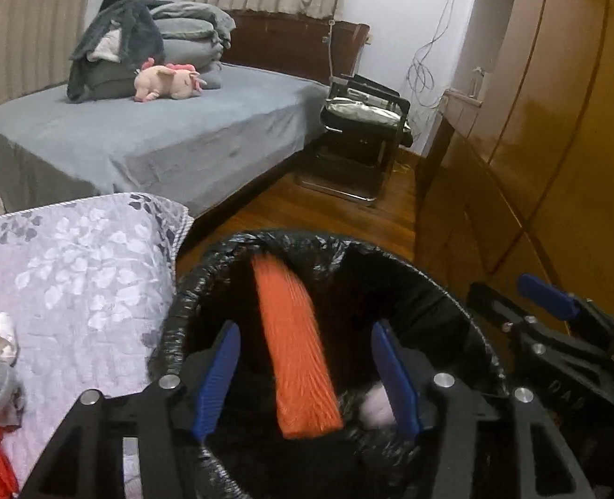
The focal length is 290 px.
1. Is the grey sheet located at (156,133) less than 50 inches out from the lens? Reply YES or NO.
YES
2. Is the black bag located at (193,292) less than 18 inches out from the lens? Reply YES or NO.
YES
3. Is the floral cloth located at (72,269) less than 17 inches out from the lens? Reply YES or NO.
YES
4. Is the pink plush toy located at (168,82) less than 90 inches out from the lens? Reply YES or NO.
YES
